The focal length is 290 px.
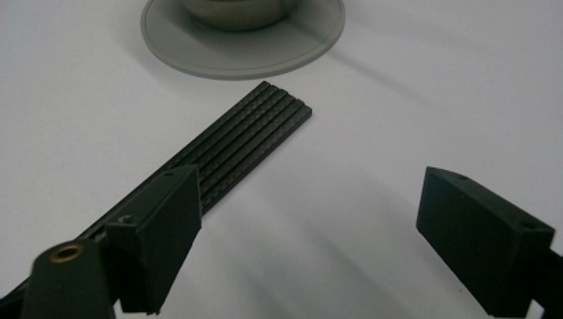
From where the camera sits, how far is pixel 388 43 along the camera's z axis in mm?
211

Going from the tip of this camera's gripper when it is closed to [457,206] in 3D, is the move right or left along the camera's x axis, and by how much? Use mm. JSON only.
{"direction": "right", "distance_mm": 38}

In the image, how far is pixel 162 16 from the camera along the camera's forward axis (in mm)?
222

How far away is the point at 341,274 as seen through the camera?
0.125 metres

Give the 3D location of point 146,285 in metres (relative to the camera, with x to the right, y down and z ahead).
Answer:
(-0.029, 0.028, 0.063)

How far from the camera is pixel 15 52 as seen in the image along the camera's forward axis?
207mm

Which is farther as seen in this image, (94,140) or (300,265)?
(94,140)

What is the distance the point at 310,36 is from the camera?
0.684 feet

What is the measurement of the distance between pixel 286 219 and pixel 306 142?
0.153ft

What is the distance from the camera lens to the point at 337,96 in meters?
0.182

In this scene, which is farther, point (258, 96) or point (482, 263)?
point (258, 96)

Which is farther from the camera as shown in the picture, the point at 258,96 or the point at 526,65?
the point at 526,65

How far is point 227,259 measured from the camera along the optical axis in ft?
0.420

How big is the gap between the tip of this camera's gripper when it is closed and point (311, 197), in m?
0.035

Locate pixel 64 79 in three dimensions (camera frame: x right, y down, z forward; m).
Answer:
(-0.145, -0.054, 0.192)

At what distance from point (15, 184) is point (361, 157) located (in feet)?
0.598

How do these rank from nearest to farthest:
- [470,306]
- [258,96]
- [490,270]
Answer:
1. [490,270]
2. [470,306]
3. [258,96]

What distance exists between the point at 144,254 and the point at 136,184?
3.90 inches

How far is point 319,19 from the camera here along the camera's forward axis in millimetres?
221

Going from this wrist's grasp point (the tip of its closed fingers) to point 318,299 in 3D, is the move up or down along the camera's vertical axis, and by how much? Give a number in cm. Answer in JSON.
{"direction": "down", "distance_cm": 5.2}

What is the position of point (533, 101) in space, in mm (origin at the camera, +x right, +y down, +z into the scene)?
(158, -36, 179)

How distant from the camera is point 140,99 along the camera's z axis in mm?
181

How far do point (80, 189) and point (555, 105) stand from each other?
278 millimetres

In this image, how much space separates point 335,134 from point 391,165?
0.113 feet

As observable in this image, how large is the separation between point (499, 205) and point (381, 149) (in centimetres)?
9.3

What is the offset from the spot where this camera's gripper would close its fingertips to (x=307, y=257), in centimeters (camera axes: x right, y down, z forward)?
(0.3, 3.7, 1.6)

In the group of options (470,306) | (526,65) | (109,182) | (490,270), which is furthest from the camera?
(526,65)
